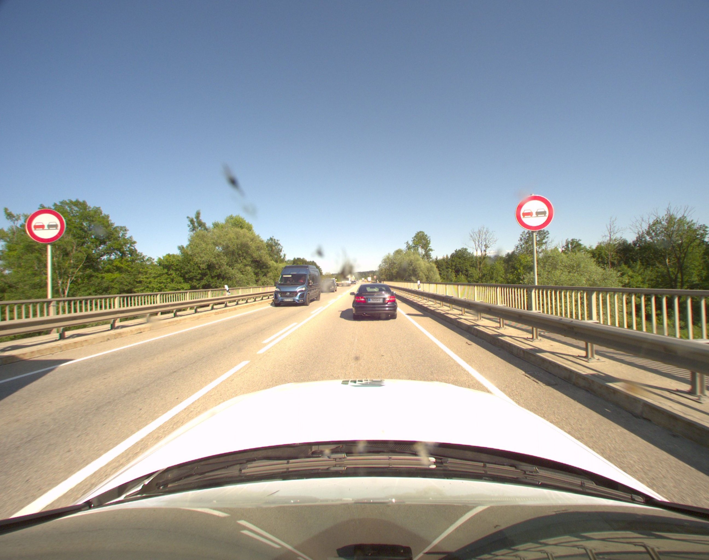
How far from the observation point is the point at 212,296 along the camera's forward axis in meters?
15.5

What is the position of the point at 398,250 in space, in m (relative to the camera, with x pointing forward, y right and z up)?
(69.43, 10.24, 7.23)

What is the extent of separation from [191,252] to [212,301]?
32052 millimetres

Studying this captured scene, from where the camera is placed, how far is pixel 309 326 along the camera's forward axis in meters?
8.83

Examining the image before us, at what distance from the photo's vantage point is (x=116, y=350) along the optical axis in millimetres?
6216

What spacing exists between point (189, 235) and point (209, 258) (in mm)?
5112

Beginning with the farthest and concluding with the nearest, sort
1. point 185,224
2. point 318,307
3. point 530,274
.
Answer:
point 185,224 → point 530,274 → point 318,307

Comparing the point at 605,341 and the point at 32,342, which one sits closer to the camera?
the point at 605,341

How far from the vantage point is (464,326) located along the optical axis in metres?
7.71

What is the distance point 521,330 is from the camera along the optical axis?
6.42 m

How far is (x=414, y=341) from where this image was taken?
253 inches

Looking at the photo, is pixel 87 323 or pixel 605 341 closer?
pixel 605 341

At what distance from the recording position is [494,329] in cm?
675

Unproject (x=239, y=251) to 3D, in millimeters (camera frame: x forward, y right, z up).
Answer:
(41917, -19021, 4167)

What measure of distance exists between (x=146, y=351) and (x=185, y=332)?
8.01ft

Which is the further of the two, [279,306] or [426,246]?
[426,246]

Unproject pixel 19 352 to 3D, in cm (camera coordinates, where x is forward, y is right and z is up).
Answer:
(558, -716, -153)

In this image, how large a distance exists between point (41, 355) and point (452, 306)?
39.0ft

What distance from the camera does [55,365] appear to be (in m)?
4.99

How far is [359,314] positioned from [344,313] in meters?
3.02

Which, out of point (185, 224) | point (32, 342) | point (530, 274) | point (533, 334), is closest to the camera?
point (533, 334)

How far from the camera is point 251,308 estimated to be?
15675mm

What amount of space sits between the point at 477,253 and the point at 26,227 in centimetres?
8312
